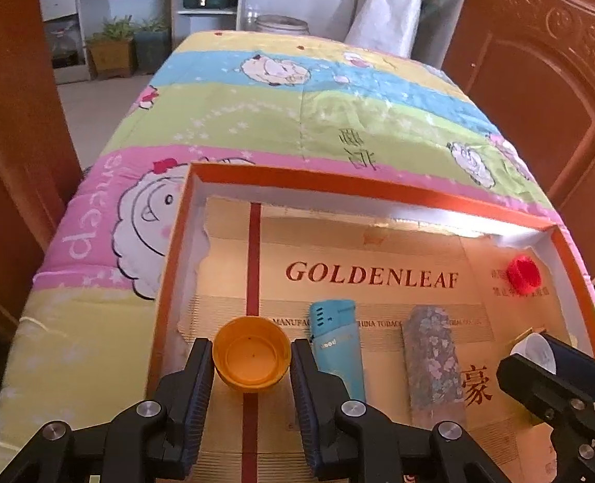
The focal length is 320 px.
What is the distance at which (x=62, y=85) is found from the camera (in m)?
1.311

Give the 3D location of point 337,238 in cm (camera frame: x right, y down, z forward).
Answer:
(2.3, -0.2, 18.8)

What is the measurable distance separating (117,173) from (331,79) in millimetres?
279

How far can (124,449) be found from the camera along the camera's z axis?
0.053 m

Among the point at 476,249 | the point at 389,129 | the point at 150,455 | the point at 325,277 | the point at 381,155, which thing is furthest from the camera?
the point at 389,129

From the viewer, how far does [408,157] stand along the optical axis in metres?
0.273

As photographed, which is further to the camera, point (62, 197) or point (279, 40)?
point (279, 40)

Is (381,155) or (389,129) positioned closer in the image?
(381,155)

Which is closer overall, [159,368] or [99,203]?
[159,368]

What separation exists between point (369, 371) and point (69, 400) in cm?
14.1

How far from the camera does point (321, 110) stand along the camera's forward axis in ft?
0.974

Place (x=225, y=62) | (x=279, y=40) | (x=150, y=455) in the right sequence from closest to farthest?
(x=150, y=455) < (x=225, y=62) < (x=279, y=40)

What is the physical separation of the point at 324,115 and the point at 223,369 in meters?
0.255

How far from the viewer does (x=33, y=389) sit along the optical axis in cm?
10.0

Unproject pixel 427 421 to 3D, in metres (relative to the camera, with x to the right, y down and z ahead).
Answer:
(0.059, 0.076, 0.114)

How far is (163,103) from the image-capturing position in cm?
26.9

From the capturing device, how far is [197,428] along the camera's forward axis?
7.6cm

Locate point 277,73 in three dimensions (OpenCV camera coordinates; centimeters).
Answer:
(-1.8, -20.1, 34.6)

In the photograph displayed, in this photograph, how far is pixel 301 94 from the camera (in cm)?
31.4

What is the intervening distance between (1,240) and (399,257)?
0.777 feet

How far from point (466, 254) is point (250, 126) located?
19.7 cm

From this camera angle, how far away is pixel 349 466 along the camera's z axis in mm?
63

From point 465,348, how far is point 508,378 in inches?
1.71
